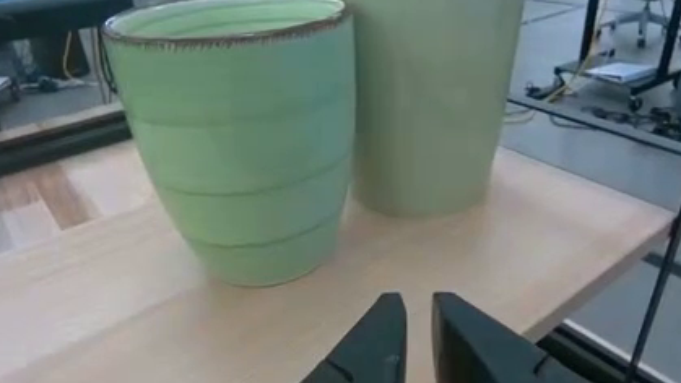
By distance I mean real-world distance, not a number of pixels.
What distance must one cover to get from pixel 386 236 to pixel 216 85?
0.375 ft

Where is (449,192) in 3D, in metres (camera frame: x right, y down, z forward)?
(0.053, 0.001, 0.254)

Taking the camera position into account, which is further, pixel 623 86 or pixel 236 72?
pixel 623 86

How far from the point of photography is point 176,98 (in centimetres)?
16.9

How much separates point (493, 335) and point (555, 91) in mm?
3140

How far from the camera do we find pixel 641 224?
24.0cm

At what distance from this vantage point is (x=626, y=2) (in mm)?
3503

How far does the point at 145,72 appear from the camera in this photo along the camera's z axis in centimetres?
16.8

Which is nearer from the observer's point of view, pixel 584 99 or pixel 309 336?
pixel 309 336

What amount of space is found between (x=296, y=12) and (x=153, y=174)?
92mm

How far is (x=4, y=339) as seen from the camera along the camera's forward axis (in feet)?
0.668

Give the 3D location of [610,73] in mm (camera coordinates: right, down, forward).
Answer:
(1517, -662, 2926)

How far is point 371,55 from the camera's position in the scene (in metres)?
0.221

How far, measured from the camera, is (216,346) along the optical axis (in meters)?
0.192

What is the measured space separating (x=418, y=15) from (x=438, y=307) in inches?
5.50

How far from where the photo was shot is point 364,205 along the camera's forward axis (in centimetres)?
27.3

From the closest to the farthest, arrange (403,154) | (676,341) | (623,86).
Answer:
(403,154), (676,341), (623,86)

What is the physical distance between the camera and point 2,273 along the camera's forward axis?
24.2 centimetres

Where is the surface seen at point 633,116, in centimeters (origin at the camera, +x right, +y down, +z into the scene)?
(150.9, -39.0, 266.7)

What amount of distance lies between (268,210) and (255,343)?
49 mm

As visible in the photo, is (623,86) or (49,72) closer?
(623,86)

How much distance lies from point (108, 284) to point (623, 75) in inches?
127.29

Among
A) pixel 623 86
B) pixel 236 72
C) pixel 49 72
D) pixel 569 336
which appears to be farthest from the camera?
pixel 49 72
